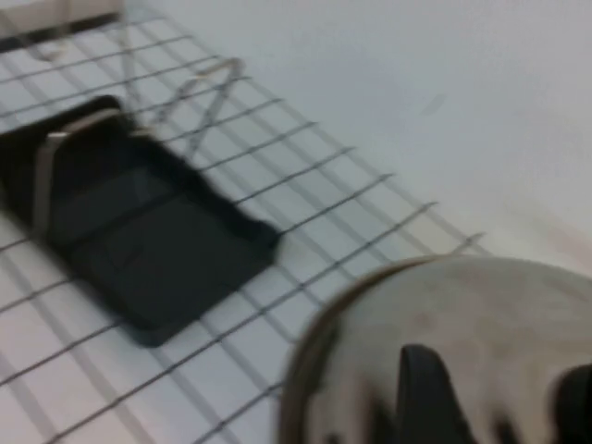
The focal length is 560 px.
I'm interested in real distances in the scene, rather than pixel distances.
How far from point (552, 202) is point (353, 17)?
0.206 meters

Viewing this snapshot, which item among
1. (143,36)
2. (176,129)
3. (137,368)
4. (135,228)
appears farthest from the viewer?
(143,36)

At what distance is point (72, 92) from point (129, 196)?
15.4 centimetres

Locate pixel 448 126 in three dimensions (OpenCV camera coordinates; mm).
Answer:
(117, -82, 430)

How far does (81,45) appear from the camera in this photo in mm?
596

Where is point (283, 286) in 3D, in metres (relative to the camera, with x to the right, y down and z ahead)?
(-0.008, 0.039, 0.424)

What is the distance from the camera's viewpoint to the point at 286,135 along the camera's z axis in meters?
0.561

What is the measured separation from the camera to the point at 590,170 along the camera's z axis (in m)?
0.370

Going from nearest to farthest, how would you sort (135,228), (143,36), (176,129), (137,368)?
1. (137,368)
2. (135,228)
3. (176,129)
4. (143,36)

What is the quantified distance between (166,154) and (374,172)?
185mm

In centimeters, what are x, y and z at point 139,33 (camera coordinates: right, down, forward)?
(-17.5, -22.6, 63.7)

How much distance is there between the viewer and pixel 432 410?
0.089m

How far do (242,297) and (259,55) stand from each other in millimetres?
259

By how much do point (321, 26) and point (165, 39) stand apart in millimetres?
239

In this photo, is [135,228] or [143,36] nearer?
[135,228]

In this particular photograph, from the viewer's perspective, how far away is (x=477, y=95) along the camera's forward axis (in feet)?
1.314

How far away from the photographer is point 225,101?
581mm

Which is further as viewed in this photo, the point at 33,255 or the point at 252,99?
the point at 252,99

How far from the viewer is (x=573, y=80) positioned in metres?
0.349

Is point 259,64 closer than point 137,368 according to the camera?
No

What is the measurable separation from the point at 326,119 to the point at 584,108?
22.7 centimetres

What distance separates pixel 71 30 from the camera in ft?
2.011

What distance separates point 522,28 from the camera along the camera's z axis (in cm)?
35.6
